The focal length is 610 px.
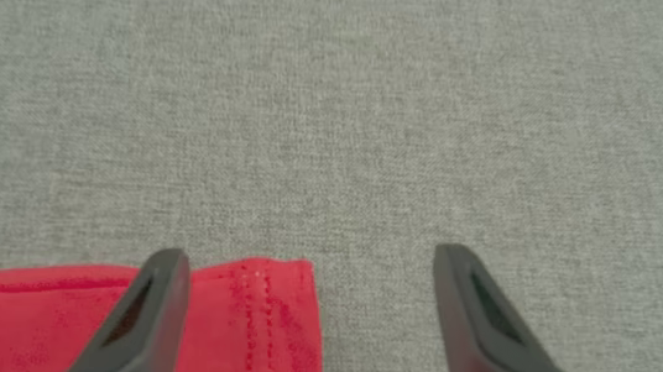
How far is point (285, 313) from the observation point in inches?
5.80

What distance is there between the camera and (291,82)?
0.19 meters

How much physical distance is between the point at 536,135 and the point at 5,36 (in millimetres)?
167

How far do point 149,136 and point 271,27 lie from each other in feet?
0.19

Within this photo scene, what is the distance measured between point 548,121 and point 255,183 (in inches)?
3.89

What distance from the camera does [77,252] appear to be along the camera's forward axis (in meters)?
0.15

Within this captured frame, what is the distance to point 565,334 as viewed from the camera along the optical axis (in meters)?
0.17

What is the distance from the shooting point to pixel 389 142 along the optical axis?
18.5 cm

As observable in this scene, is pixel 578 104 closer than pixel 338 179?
No

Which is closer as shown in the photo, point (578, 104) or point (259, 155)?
point (259, 155)

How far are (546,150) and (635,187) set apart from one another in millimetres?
30

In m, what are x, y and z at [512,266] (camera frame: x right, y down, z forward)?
(0.050, 0.023, 0.173)

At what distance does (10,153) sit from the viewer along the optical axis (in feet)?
0.52

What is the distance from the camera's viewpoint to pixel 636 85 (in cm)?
22.0

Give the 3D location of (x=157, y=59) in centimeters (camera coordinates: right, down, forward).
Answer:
(-5.3, -3.9, 18.5)

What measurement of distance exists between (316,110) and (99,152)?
0.06 metres

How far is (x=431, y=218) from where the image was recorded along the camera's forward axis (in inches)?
6.88

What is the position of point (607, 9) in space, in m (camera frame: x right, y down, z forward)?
(0.103, -0.066, 0.240)

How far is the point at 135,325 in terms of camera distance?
0.08 metres

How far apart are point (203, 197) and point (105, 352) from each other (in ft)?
0.29
